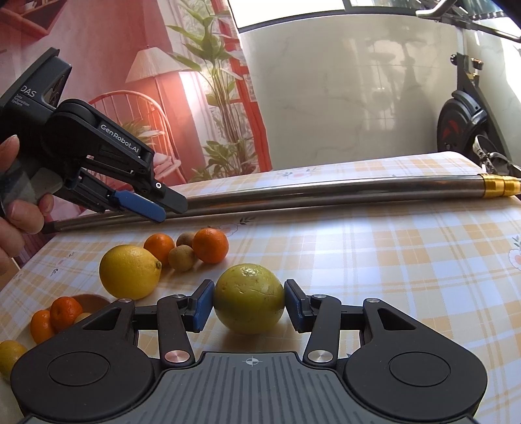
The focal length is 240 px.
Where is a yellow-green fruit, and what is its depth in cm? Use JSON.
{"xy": [248, 293], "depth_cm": 11.9}
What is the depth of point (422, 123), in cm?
101.3
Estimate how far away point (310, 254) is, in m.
0.214
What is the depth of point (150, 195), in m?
0.182
